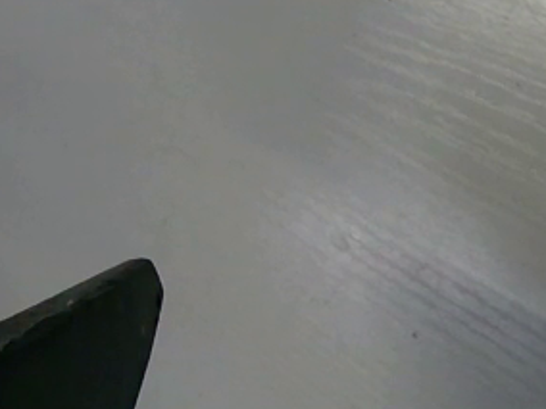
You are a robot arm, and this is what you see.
Question: Distance from the spot at pixel (260, 384) to the spot at pixel (397, 390)?
(A) 95 millimetres
(B) 48 millimetres
Answer: B

Question: Depth of the spot at pixel (433, 185) from the viewer?
(A) 1447 millimetres
(B) 377 millimetres
(C) 739 millimetres
(D) 192 millimetres
Answer: D

Question: Quick one: the spot at pixel (533, 288) nearer the lens than the spot at pixel (397, 390)?
(A) No
(B) Yes
Answer: B

Question: which is deeper the spot at pixel (62, 406) or the spot at pixel (64, 54)
(A) the spot at pixel (64, 54)
(B) the spot at pixel (62, 406)
Answer: A

Question: Range to the spot at pixel (260, 384)?
(A) 237 millimetres
(B) 411 millimetres
Answer: A

Question: Checking: how far is the spot at pixel (460, 58) from my camera right now?
(A) 39 millimetres
(B) 397 millimetres
(C) 183 millimetres
(D) 85 millimetres
Answer: C

